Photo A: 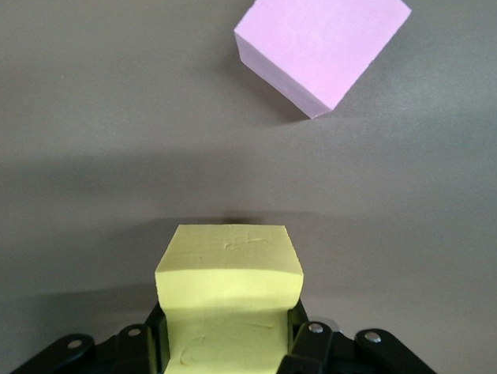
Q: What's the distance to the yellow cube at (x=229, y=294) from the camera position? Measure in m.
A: 0.13 m.
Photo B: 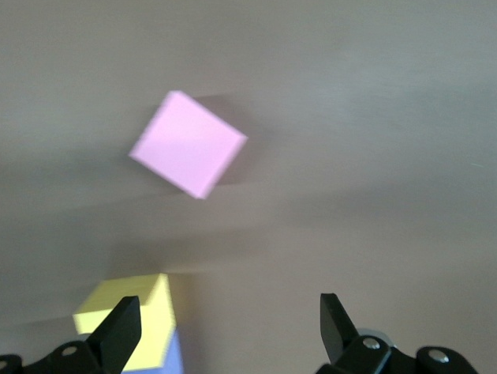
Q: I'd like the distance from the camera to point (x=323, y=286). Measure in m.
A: 0.32 m.
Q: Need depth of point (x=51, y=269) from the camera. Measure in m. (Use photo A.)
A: 0.23 m.
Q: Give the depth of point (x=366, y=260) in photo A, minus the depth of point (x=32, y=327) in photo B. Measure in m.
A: -0.09 m.
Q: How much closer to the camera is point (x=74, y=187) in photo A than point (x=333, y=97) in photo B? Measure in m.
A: 0.07 m.
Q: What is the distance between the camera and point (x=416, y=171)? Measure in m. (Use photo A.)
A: 0.22 m.
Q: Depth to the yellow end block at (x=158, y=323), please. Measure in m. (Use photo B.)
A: 0.28 m.
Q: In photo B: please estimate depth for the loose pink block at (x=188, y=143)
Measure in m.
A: 0.23 m.
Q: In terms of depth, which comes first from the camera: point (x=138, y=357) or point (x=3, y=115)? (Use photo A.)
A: Point (x=138, y=357).
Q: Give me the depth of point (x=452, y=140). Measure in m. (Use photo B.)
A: 0.30 m.
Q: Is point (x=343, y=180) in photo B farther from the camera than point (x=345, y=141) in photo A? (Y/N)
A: Y.
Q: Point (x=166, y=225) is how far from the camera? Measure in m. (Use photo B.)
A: 0.30 m.
